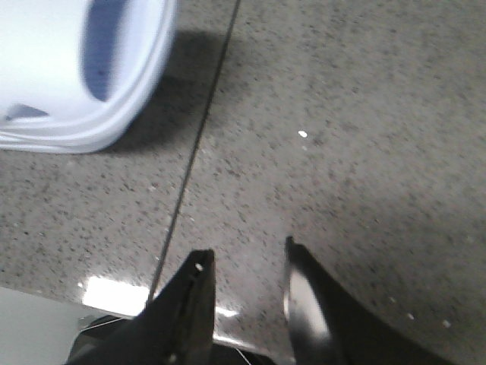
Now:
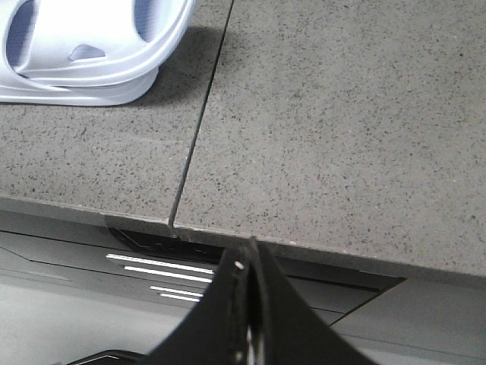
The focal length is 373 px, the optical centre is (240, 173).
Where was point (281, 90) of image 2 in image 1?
[297, 132]
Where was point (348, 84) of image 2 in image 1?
[392, 124]
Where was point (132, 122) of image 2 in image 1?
[103, 176]
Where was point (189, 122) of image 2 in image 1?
[173, 178]
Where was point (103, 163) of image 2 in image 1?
[66, 234]
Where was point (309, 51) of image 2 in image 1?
[342, 70]
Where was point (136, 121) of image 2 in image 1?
[107, 175]
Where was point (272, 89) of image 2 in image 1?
[284, 130]
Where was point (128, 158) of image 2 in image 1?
[96, 228]
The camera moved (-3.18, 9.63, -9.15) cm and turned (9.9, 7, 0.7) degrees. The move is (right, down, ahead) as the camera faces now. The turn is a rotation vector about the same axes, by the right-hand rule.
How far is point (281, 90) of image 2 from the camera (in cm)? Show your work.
Match in image 1: (297, 132)
Lens distortion: small
Corrected for the turn = (297, 132) rotated by (-9.9, -7, -0.7) degrees = (251, 196)
Shift in y = 196 - 90 = 106 px
Pixels from centre = 196 - 173 = 23 px
Depth = (focal length * move down - pixels from centre * move ahead) / shift = (373 * 9.63 - 23 * (-9.15)) / 106 = (3591.99 - (-210.45)) / 106 = 3802.44 / 106 = 35.9 cm
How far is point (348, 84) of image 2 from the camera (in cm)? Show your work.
Match in image 1: (392, 124)
Lens distortion: small
Corrected for the turn = (392, 124) rotated by (-9.9, -7, -0.7) degrees = (340, 188)
Shift in y = 188 - 84 = 104 px
Pixels from centre = 188 - 173 = 15 px
Depth = (focal length * move down - pixels from centre * move ahead) / shift = (373 * 9.63 - 15 * (-9.15)) / 104 = (3591.99 - (-137.25)) / 104 = 3729.24 / 104 = 35.9 cm
